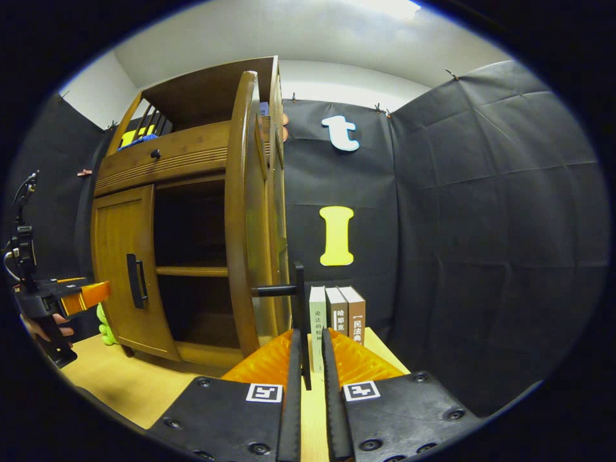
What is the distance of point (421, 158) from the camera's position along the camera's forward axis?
33.42 inches

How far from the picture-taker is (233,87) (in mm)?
596

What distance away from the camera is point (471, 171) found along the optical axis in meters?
0.578

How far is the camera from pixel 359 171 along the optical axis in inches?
40.23

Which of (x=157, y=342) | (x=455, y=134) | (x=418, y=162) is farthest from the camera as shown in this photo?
(x=418, y=162)

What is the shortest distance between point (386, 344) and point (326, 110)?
5.401ft

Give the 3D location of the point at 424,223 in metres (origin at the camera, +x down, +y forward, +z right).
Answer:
(-0.042, 0.851, 0.544)

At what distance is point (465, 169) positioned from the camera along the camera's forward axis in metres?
0.606

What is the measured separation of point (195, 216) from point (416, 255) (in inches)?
39.94

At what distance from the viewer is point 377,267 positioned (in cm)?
101.0

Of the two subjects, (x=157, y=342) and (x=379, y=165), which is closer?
(x=157, y=342)

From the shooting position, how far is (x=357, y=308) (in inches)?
16.92

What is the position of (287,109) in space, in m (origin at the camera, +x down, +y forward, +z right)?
(-0.837, 1.040, -0.119)

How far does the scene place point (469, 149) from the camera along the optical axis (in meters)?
0.566

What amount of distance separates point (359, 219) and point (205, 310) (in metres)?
0.875

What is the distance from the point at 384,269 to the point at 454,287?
41.2cm

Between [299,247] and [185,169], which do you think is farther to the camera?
[299,247]

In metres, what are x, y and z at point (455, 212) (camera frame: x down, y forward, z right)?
(-0.091, 0.676, 0.597)

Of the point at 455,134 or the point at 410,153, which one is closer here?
the point at 455,134

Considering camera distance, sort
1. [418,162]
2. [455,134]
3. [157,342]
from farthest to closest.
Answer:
[418,162]
[455,134]
[157,342]

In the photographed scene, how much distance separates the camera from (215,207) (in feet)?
2.470

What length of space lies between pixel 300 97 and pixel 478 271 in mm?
1441

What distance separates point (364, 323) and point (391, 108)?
1499 mm
